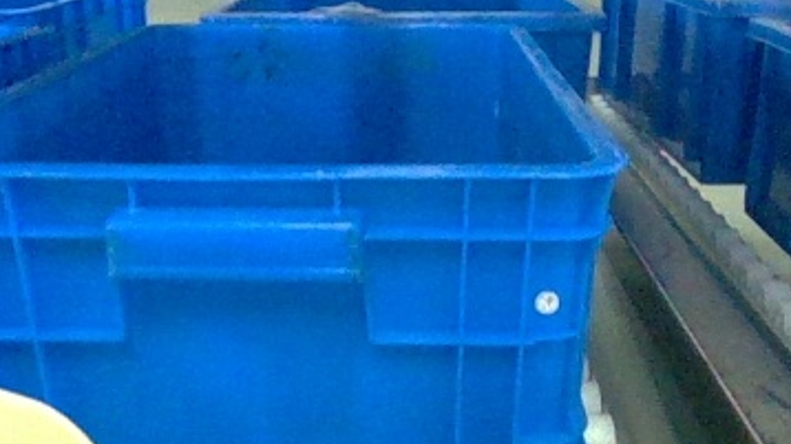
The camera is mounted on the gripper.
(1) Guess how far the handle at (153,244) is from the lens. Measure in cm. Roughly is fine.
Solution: 36 cm.
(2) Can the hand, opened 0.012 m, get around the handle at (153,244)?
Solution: No.
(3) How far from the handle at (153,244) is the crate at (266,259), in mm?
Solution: 46 mm.
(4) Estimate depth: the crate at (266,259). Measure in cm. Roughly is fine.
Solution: 36 cm.
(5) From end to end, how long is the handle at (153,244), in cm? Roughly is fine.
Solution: 10 cm.
